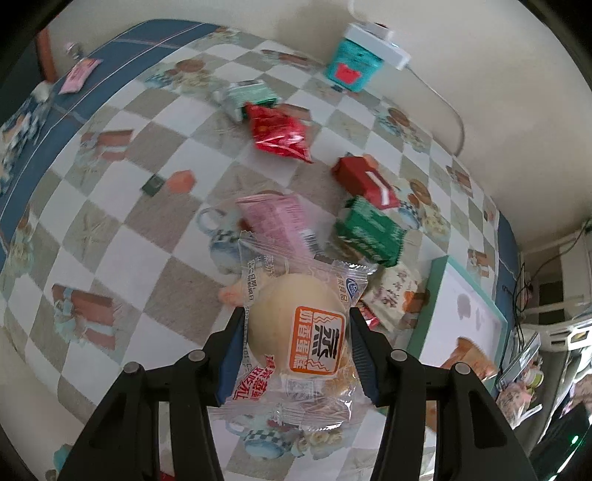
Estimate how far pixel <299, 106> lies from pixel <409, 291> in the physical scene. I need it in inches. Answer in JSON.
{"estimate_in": 11.4}
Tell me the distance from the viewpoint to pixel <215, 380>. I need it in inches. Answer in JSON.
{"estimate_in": 2.5}
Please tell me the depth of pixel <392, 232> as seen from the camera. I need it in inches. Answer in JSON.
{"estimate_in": 8.5}
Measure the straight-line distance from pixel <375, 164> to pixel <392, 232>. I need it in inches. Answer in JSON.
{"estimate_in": 5.2}
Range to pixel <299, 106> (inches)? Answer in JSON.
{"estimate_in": 11.0}
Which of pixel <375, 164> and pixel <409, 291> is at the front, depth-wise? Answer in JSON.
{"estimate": "pixel <409, 291>"}
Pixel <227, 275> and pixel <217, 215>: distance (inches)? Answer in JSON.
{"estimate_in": 2.3}
